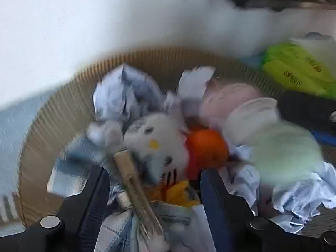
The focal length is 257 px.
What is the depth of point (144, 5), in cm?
25.0
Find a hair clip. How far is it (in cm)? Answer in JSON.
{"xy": [132, 183], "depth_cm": 13.5}
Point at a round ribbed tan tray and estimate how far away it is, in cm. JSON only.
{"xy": [38, 139], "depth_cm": 17.3}
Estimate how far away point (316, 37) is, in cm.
33.7
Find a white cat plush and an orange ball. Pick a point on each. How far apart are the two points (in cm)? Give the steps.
White cat plush: pixel (156, 139), depth ≈ 16.4 cm
Orange ball: pixel (207, 149), depth ≈ 16.7 cm
Gap across the image ≈ 3.6 cm
Depth gap = 16.7 - 16.4 = 0.3 cm
Distance = sqrt(gap across the image^2 + depth gap^2) = sqrt(3.6^2 + 0.3^2) = 3.6 cm
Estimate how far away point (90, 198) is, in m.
0.092
